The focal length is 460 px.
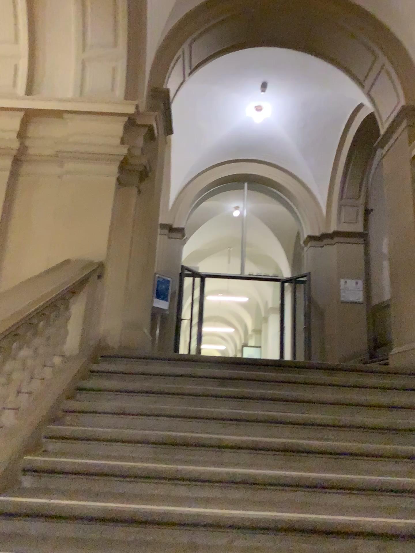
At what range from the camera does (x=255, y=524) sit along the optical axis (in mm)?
2350

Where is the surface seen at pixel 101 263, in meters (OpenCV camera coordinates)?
(-1.04, -0.11, 4.47)

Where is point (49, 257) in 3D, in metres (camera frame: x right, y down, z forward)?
(-1.57, -0.18, 4.55)

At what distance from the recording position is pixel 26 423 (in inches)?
113

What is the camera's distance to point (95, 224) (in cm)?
457

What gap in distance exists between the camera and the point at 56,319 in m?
3.54

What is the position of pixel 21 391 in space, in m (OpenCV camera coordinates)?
(-1.18, 0.73, 2.90)

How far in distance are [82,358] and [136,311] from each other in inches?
39.2

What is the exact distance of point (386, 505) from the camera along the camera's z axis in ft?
8.10

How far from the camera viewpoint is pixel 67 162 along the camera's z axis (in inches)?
186

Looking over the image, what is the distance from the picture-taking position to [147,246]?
4996mm

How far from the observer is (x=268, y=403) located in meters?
3.52

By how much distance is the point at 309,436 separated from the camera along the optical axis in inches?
123

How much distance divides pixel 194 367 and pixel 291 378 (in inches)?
33.8

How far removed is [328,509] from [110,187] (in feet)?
11.4
